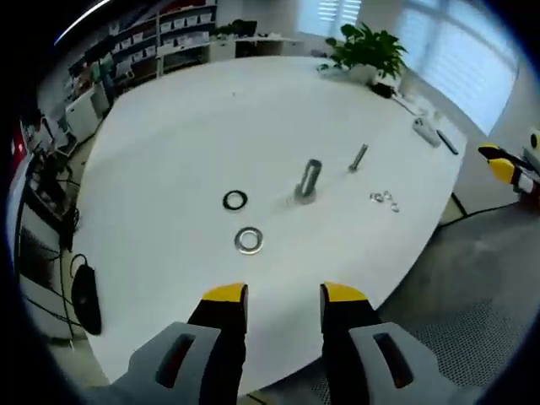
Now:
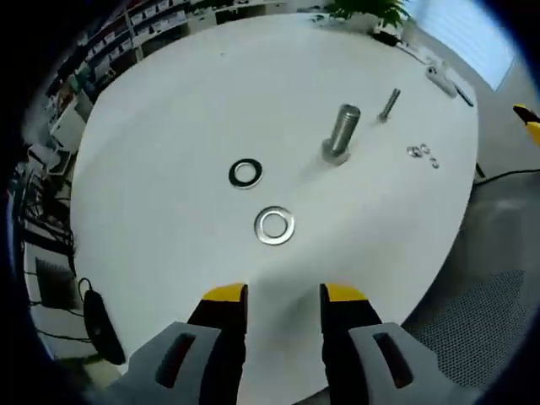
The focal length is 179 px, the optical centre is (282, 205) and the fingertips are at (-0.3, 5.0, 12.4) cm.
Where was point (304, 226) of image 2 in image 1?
[271, 244]
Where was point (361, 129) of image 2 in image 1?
[329, 178]
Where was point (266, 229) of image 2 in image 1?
[243, 243]
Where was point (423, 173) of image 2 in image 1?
[382, 216]
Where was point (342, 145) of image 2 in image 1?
[308, 190]
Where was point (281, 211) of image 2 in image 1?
[255, 231]
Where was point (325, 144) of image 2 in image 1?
[297, 187]
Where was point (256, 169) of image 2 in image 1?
[243, 199]
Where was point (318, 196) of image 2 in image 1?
[285, 224]
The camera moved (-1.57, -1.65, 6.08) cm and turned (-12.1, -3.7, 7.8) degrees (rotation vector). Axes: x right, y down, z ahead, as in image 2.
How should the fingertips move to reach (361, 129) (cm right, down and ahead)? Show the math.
Same point in image 1: (329, 178)
Lens distortion: too large to triangulate
Depth: about 20.7 cm
Right of the camera: about 10.6 cm
Down from the camera: about -10.2 cm
From the fingertips = (right, down, depth) - fingertips = (10.6, -10.2, 20.7) - (-0.3, 5.0, 12.4) = (10.9, -15.2, 8.3) cm
Between the fingers? no
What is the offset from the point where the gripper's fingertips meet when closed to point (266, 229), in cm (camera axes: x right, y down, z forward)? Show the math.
Same point in image 1: (243, 243)
Lens distortion: small
Without the rotation = (243, 243) rotated by (12.1, 3.7, -7.8) degrees = (259, 209)
Disparity in y = 209 - 229 = -20 px
Pixels from centre = 209 - 205 = 4 px
Depth = (focal length * move down - pixels from centre * move ahead) / disparity = (179 * (-1.65) - 4 * 6.08) / (-20) = (-295.35 - 24.32) / (-20) = -319.67 / (-20) = 16.0 cm
Right of the camera = (x - centre x) * depth / focal length = (266 - 282) * 16.0 / 179 = -1.4 cm
Down from the camera = (y - centre y) * depth / focal length = (229 - 205) * 16.0 / 179 = 2.1 cm
From the fingertips = (right, down, depth) - fingertips = (-1.4, 2.1, 16.0) - (-0.3, 5.0, 12.4) = (-1.1, -2.9, 3.6) cm
Between the fingers? no
